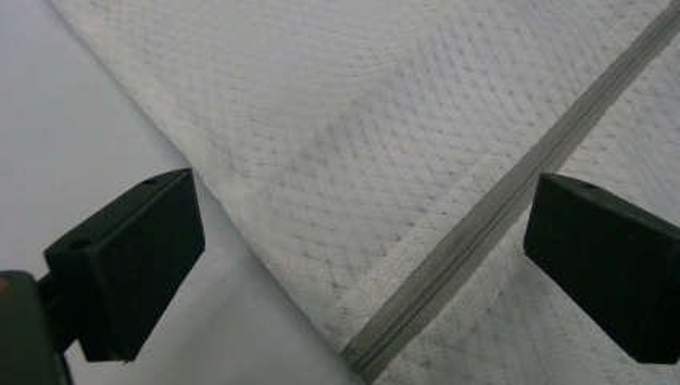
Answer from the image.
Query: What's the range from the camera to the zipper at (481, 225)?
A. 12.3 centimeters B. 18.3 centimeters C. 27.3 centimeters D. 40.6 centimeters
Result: A.
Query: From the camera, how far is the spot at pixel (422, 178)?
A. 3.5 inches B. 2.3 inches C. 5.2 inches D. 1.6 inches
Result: C.
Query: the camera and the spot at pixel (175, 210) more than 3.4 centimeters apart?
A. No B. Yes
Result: B.
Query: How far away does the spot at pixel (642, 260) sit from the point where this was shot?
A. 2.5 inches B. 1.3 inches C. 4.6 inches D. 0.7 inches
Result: A.
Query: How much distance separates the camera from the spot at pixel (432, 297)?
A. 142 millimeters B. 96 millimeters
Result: B.
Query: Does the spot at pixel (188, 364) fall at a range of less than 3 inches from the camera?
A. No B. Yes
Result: A.
